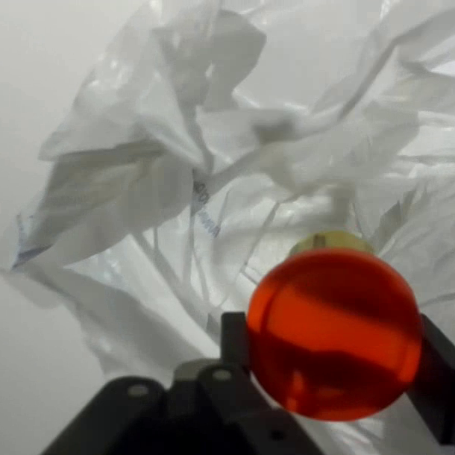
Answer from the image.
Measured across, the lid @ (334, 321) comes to 0.046 meters.
